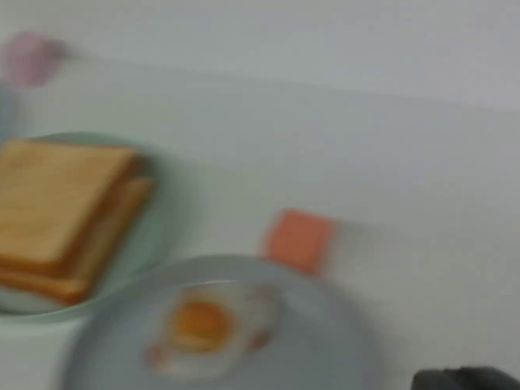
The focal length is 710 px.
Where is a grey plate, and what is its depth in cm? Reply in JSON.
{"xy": [302, 380], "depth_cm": 43.2}
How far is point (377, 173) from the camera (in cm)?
55.0
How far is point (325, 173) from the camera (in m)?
0.556
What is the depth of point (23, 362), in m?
0.463
